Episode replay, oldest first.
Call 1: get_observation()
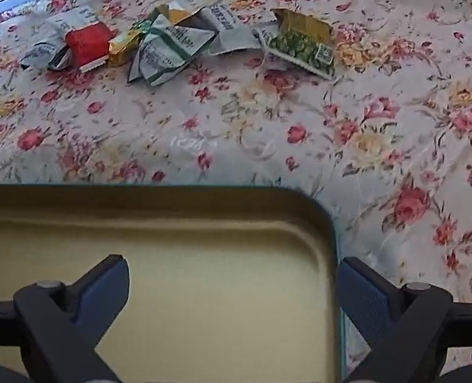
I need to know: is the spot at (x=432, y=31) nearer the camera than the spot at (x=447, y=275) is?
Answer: no
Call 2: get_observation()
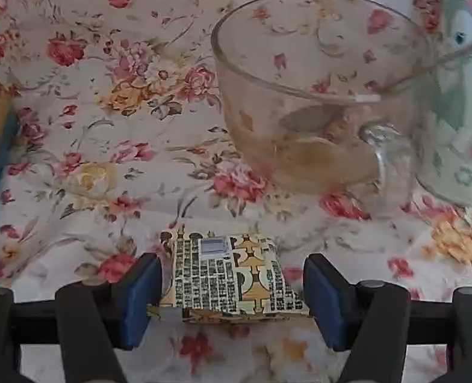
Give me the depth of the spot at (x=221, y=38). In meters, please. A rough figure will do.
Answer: 0.21
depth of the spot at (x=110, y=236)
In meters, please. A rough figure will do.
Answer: 0.20
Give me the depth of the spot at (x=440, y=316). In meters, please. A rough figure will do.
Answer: 0.08
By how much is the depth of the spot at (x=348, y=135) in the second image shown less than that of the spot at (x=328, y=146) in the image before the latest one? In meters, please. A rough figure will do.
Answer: 0.11
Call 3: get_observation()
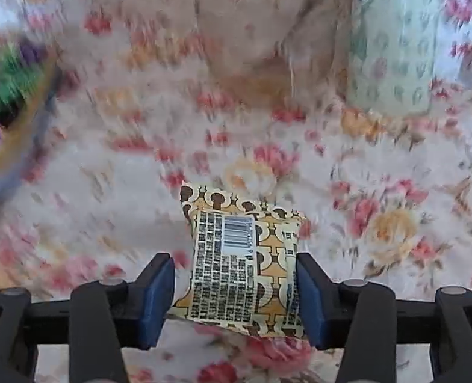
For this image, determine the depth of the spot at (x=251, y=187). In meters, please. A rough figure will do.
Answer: 0.25
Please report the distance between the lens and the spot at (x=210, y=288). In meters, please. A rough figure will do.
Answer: 0.13
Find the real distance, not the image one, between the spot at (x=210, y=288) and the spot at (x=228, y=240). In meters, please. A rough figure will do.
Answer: 0.02
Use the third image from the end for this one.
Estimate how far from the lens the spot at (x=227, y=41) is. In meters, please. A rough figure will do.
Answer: 0.34
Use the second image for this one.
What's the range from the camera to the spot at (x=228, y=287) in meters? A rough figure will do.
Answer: 0.14
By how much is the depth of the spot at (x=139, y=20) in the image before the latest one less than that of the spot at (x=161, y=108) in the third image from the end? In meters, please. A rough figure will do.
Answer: 0.07
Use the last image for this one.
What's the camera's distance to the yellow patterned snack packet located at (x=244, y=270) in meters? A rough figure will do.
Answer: 0.13
